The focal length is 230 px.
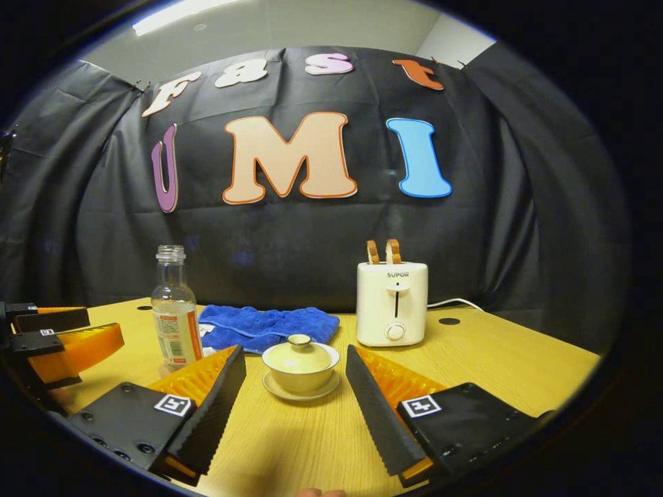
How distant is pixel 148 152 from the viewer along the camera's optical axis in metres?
0.583

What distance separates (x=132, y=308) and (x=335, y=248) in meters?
0.703

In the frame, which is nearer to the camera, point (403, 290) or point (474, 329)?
point (403, 290)

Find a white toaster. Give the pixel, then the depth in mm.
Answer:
(392, 302), 358 mm

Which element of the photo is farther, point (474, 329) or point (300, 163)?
point (300, 163)

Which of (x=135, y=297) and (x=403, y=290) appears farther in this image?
(x=135, y=297)

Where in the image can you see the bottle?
[175, 310]

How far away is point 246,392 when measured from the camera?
212 mm

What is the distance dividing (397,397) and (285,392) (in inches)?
7.47

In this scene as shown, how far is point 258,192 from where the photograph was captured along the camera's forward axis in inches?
22.74

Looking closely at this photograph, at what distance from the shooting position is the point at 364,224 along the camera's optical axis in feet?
1.942

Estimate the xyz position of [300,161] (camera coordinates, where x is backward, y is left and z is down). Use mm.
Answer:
(-572, 82, -278)

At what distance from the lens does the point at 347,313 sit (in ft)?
2.060

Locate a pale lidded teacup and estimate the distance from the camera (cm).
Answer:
(300, 364), 20.7 cm

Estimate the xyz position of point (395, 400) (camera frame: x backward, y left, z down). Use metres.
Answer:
(-0.077, -0.033, 0.079)

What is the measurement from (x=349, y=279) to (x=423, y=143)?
52.9cm

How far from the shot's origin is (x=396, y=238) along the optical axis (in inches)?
23.22

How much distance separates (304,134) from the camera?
57.1 centimetres

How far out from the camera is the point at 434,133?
1.890 feet

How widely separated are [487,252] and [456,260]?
0.128 m
